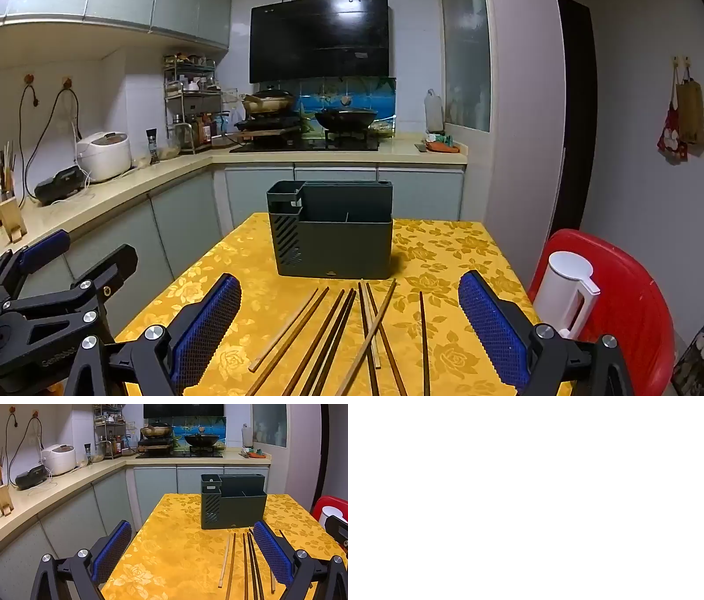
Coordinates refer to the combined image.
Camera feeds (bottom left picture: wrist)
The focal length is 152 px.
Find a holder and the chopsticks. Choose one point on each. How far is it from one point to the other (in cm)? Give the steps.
Holder: at (233, 506), depth ≈ 44.2 cm
Chopsticks: at (245, 570), depth ≈ 29.4 cm
Offset across the image ≈ 13.2 cm
Depth offset = 44.2 − 29.4 = 14.8 cm
Distance = √(offset across the image² + depth offset²) = √(13.2² + 14.8²) = 19.8 cm
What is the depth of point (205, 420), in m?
1.572
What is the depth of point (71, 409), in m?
0.840
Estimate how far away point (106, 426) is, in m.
1.252
